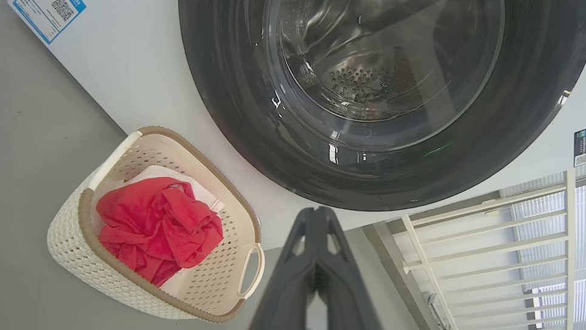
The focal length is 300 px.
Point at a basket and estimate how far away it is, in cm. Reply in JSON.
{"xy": [203, 294], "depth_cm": 51.7}
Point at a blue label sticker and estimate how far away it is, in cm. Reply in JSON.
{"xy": [49, 4], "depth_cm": 37.1}
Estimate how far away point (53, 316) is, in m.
0.357
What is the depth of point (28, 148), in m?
0.372
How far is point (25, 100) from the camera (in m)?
0.378
